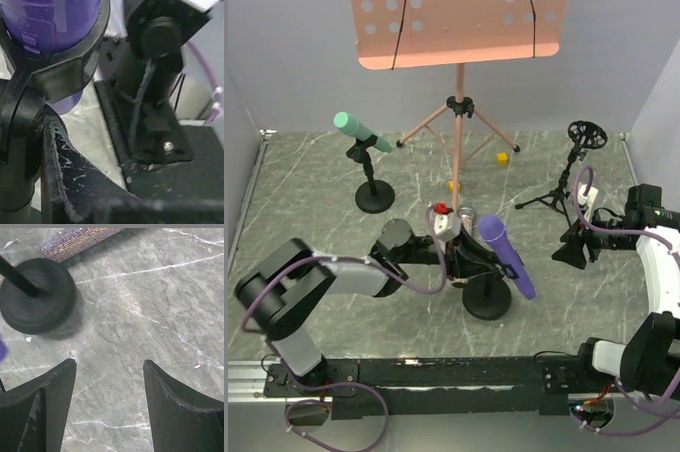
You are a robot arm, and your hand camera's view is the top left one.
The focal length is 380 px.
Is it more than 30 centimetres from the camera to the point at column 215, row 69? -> Yes
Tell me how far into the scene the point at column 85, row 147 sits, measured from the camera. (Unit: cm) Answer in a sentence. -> The z-distance from the camera to the point at column 85, row 147 is 39.6 centimetres.
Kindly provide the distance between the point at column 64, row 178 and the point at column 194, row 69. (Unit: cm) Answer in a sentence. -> Taking depth into account, the point at column 64, row 178 and the point at column 194, row 69 are 48.1 centimetres apart.
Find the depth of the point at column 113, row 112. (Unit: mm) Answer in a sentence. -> The depth of the point at column 113, row 112 is 436 millimetres.
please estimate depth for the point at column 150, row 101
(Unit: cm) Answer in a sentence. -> From where the picture was taken, the point at column 150, row 101 is about 44.5 centimetres away.
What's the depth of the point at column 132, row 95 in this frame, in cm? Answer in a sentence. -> The point at column 132, row 95 sits 44.2 centimetres from the camera.
